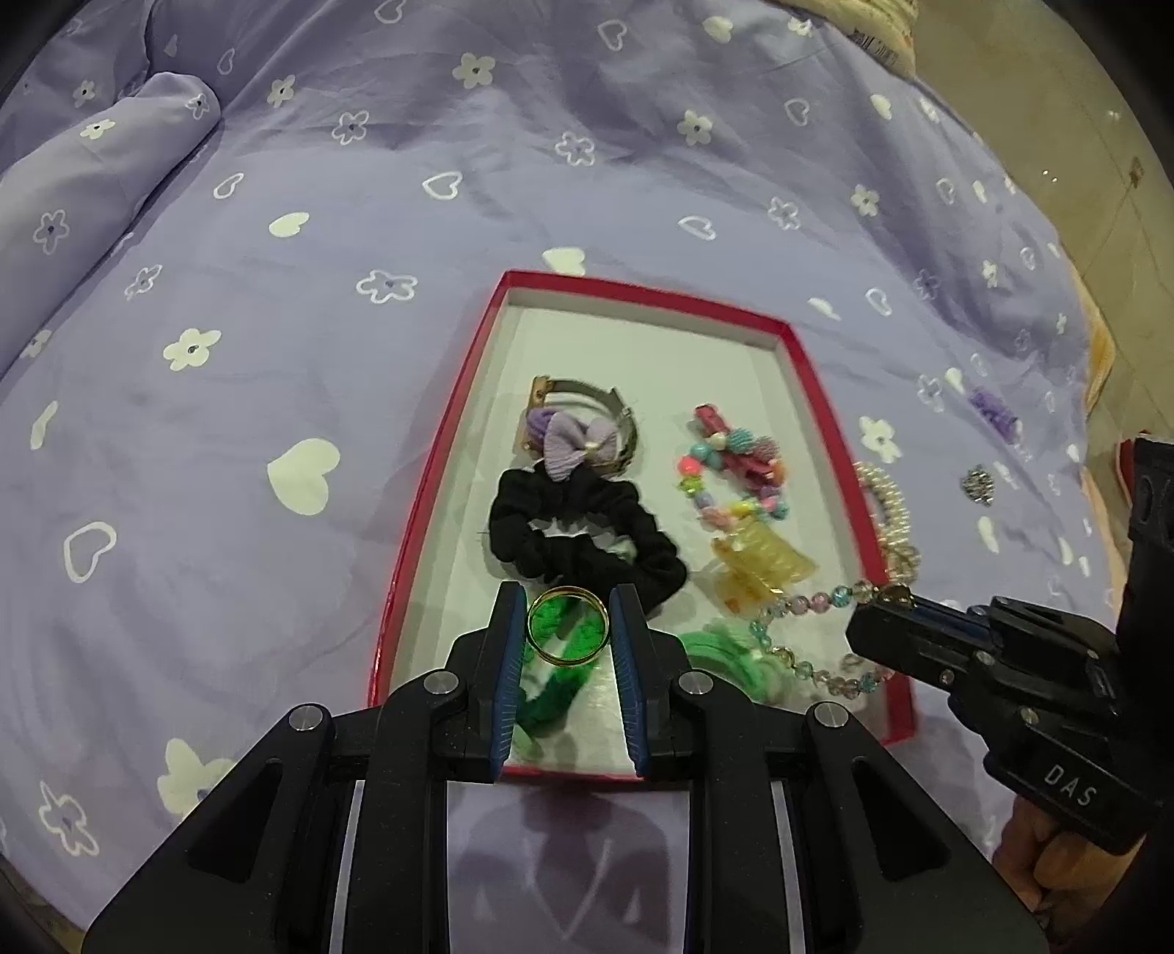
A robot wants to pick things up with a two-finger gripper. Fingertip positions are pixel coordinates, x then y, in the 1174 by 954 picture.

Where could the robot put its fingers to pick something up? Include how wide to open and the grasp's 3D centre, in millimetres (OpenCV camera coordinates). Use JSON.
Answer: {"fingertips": [[718, 522], [787, 623]], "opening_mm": 57, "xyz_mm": [83, 39, 188]}

